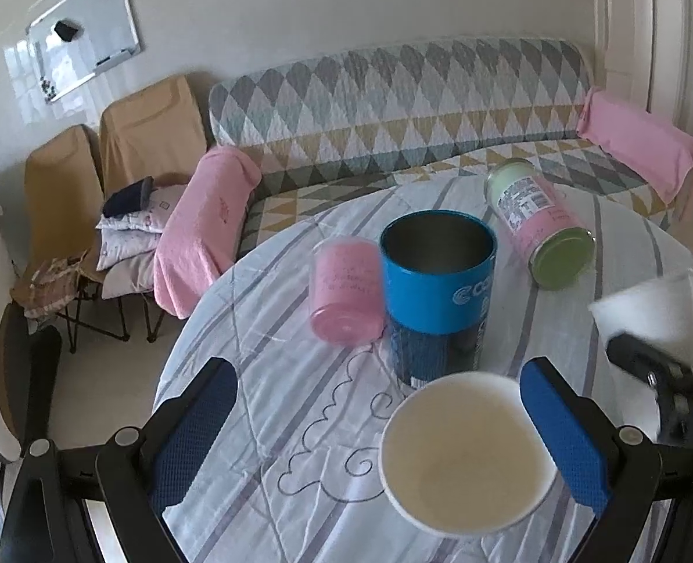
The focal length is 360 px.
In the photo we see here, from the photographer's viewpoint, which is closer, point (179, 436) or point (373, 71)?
point (179, 436)

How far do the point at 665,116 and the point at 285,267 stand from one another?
8.906ft

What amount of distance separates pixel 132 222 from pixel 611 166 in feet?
5.530

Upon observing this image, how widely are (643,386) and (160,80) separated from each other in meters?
1.589

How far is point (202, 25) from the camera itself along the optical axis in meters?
1.015

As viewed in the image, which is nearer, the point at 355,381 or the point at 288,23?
the point at 355,381

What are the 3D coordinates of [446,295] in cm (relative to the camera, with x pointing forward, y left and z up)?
(17.1, -4.9, -0.7)

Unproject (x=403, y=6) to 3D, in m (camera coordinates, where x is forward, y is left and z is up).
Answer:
(1.059, -0.196, 1.050)

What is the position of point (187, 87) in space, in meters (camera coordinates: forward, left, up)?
(1.116, 0.618, 0.718)

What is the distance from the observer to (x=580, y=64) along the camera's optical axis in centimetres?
105.9

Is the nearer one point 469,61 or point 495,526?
point 495,526

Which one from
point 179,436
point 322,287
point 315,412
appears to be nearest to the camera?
point 179,436

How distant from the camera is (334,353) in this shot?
272 mm

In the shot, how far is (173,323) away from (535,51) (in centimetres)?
185.8

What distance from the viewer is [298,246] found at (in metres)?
0.379

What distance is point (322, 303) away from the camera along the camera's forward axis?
0.821 ft

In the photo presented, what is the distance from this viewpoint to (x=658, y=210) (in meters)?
0.821

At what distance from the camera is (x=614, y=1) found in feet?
4.302

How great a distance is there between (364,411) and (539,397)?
0.155 meters

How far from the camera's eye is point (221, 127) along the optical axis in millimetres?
1117

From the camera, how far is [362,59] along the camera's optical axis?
1.102 m

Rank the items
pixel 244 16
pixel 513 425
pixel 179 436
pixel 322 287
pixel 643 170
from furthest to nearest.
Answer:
pixel 244 16 > pixel 643 170 > pixel 322 287 > pixel 513 425 > pixel 179 436

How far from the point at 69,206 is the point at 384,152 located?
1415mm
